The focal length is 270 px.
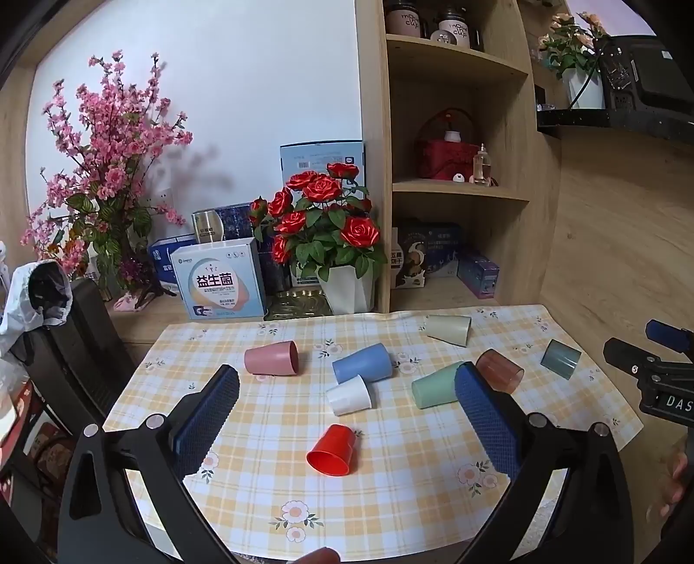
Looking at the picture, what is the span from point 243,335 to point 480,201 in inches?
35.29

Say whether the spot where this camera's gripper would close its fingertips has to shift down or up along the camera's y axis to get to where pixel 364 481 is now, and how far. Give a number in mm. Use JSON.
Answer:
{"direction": "down", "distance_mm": 253}

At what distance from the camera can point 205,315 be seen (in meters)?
0.775

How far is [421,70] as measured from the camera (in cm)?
57.6

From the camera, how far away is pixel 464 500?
0.267m

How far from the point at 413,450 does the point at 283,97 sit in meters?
1.048

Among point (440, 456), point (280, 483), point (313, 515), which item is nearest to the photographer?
point (313, 515)

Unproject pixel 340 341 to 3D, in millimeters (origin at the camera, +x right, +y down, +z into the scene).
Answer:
(-12, 129, 635)

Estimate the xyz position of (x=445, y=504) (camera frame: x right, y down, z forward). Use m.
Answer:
(0.143, 0.310, 0.267)

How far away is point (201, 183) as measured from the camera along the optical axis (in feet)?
2.804

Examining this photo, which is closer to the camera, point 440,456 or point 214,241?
point 440,456

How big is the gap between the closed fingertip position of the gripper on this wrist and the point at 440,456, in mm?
352

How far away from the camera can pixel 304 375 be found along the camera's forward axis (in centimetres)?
53.4

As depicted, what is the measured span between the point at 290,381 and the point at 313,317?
281 millimetres

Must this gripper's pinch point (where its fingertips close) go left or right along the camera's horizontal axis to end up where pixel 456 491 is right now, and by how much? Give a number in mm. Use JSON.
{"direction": "right", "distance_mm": 164}

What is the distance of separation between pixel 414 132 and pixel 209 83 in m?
0.779

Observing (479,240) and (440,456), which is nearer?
(440,456)

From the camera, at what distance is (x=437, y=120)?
722 millimetres

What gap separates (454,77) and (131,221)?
4.152 feet

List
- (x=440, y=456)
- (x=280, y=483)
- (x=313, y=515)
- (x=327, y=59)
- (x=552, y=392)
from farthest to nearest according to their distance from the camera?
1. (x=327, y=59)
2. (x=552, y=392)
3. (x=440, y=456)
4. (x=280, y=483)
5. (x=313, y=515)

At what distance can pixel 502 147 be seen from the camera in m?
0.640

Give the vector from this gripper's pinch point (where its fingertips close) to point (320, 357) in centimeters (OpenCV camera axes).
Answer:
(-5.6, 12.2, 45.4)

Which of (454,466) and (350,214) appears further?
(350,214)

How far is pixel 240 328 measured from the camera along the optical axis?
0.688m

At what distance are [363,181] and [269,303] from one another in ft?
1.643

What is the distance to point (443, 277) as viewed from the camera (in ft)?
3.208

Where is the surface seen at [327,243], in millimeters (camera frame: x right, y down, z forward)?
(-38, -95, 564)
